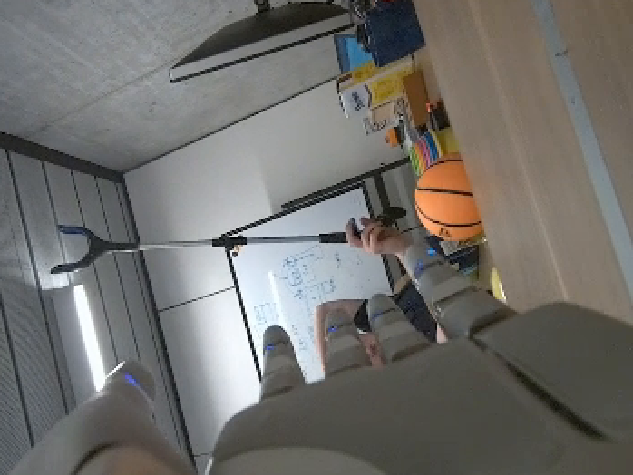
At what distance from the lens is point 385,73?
3.092 feet

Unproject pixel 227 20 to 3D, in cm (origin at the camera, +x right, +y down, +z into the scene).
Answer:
(-35.0, -75.7, 156.0)

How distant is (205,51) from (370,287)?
1.35m

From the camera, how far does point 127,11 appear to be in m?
1.33

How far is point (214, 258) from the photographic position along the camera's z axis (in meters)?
2.35

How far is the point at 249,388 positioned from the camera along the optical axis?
225.9cm

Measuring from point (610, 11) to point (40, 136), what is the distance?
2.19m

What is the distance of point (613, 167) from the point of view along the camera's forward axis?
0.24m

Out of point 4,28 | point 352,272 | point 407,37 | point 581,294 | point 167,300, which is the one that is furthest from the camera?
point 167,300

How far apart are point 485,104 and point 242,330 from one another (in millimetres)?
2073

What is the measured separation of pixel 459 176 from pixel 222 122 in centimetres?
201.0

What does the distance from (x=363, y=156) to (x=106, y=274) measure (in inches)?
59.87

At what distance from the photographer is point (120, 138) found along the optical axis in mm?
2086

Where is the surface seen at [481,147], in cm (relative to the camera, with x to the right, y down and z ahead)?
(16.1, -8.1, 44.2)

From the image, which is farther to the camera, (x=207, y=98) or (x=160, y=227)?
(x=160, y=227)

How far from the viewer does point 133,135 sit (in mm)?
2102

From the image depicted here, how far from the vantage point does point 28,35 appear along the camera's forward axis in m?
1.25

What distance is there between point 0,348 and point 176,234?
1.19 m

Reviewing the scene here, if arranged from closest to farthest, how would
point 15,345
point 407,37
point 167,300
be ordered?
point 407,37 < point 15,345 < point 167,300

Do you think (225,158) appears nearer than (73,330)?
No

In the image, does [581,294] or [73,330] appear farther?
[73,330]

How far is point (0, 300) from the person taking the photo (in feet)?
4.54

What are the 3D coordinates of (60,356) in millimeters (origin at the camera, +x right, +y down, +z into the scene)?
(-1116, 475, 1578)
